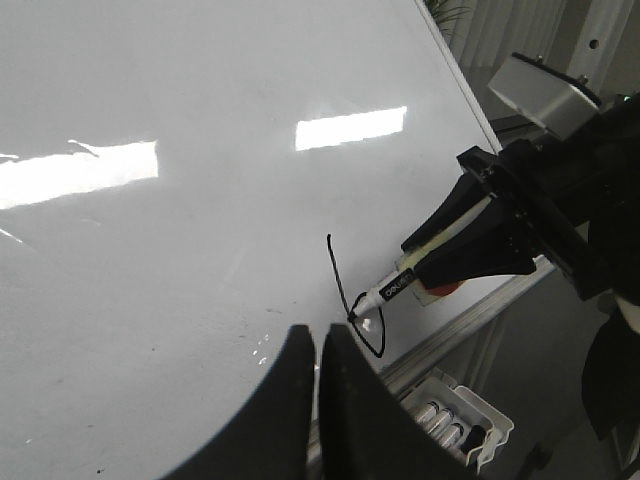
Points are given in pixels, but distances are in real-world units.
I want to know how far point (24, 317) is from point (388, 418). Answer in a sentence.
The vector from point (24, 317) to point (388, 418) has a length of 20.3 cm.
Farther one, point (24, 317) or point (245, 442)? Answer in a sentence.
Of point (24, 317) and point (245, 442), the more remote from the camera is point (24, 317).
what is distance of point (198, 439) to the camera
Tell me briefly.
Measured from the camera, point (198, 439) is 24.7 cm away.
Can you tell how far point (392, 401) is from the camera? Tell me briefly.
From the lens, point (392, 401) is about 8.1 cm away.
